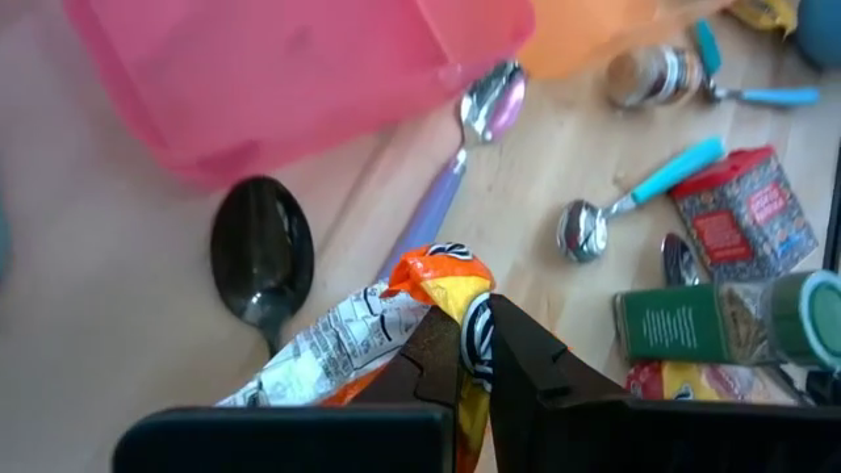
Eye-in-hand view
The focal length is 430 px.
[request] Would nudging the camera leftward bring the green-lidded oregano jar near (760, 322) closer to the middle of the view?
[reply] no
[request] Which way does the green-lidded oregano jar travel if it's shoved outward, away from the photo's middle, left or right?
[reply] right
